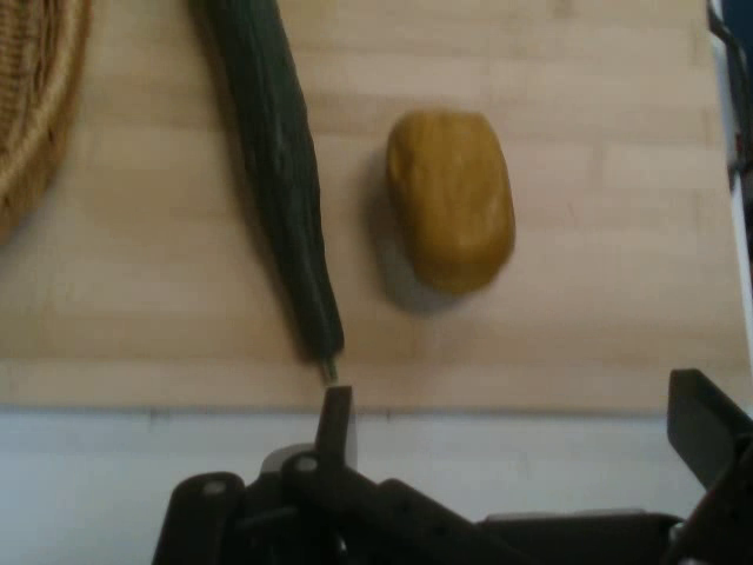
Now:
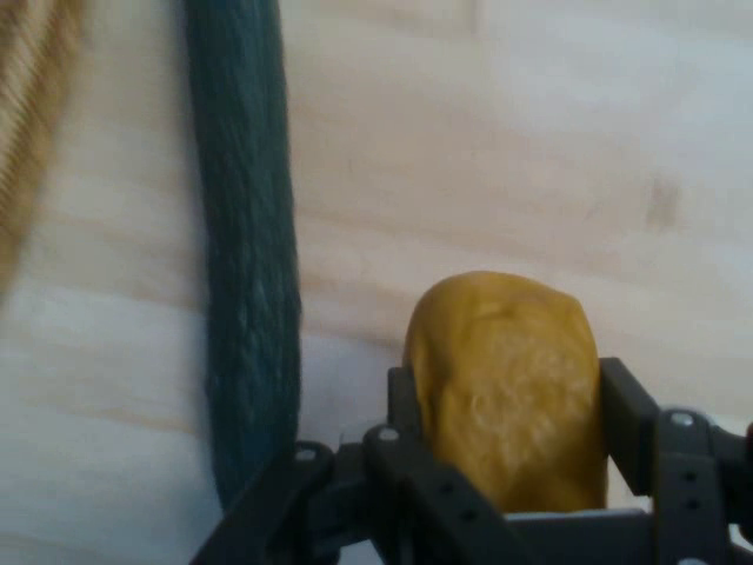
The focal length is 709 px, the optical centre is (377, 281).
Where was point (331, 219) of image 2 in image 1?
[310, 46]
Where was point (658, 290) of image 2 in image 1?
[569, 65]
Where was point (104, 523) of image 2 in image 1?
[181, 289]
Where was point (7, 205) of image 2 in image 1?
[58, 61]
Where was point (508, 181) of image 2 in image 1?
[443, 0]
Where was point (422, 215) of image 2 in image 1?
[381, 34]
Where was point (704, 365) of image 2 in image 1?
[611, 114]
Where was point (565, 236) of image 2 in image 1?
[493, 35]
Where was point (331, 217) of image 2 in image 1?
[310, 44]
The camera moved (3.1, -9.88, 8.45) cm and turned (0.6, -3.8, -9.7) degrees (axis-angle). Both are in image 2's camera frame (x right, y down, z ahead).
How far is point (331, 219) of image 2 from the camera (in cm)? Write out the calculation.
Match in image 1: (310, 46)
Lens distortion: small
With the camera's turn undone = (310, 46) rotated by (-0.6, 3.8, 9.7) degrees = (397, 51)
Disparity in y = 51 - 219 = -168 px
Pixels from centre = 51 - 281 = -230 px
Depth = (focal length * move down - pixels from centre * move ahead) / disparity = (709 * (-9.88) - (-230) * 8.45) / (-168) = (-7004.92 - (-1943.5)) / (-168) = -5061.42 / (-168) = 30.1 cm
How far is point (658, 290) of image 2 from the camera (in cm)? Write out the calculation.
Match in image 1: (569, 65)
Lens distortion: small
With the camera's turn undone = (569, 65) rotated by (-0.6, 3.8, 9.7) degrees = (654, 108)
Disparity in y = 108 - 290 = -182 px
Pixels from centre = 108 - 281 = -173 px
Depth = (focal length * move down - pixels from centre * move ahead) / disparity = (709 * (-9.88) - (-173) * 8.45) / (-182) = (-7004.92 - (-1461.85)) / (-182) = -5543.07 / (-182) = 30.5 cm
